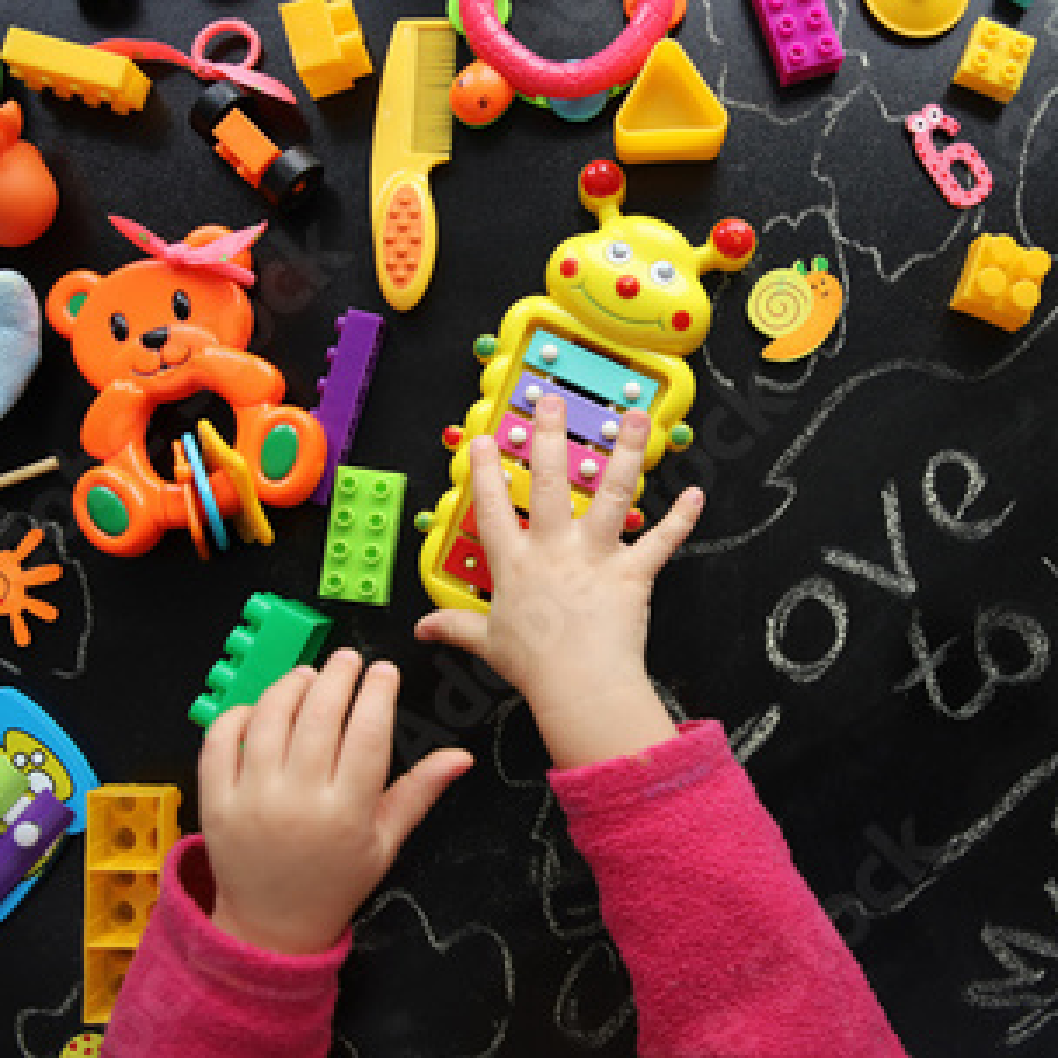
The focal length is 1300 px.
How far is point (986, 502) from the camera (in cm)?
47.4
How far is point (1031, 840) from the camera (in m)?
0.467
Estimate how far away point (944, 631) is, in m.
0.471
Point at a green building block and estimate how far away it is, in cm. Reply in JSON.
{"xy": [259, 652], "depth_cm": 45.6}
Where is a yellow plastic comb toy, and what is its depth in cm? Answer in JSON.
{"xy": [412, 154], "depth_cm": 48.0}
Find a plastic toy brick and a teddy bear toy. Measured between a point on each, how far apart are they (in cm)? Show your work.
Plastic toy brick: pixel (123, 882), depth ≈ 46.4 cm
Teddy bear toy: pixel (172, 363), depth ≈ 46.3 cm
Offset across the image ≈ 18.6 cm
Depth offset = 46.4 - 46.3 = 0.1 cm
Total distance = √(offset across the image² + depth offset²) = √(18.6² + 0.1²) = 18.6 cm
